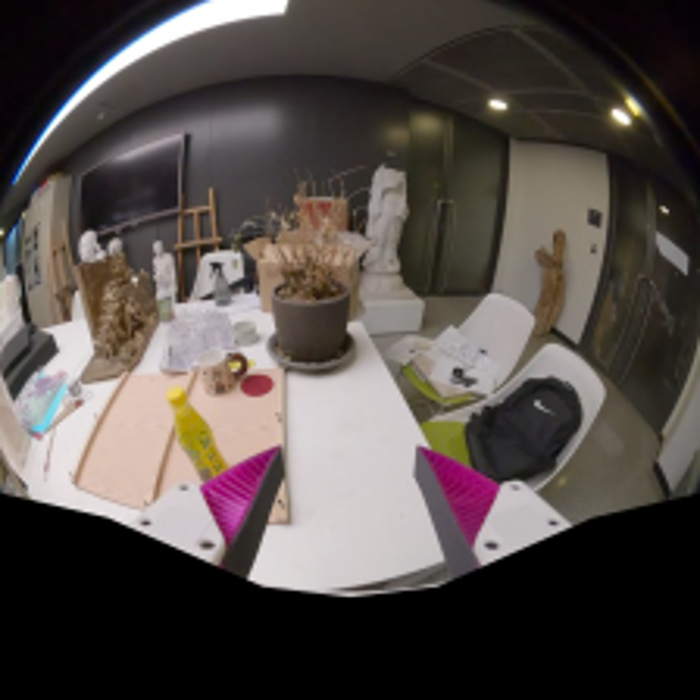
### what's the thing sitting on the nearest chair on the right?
a black backpack

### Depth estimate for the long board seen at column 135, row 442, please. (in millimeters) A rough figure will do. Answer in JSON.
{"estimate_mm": 472}

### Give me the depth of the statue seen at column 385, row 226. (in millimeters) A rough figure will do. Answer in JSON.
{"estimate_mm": 2275}

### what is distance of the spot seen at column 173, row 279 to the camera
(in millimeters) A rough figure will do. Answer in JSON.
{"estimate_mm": 2186}

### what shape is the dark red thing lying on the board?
It's a flat, round disc.

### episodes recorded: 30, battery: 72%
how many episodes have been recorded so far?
30 episodes

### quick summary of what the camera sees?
A gripper is over a white table with a yellow bottle, a mug, a potted plant and sculptures, with white chairs to the right and a dark wall behind.

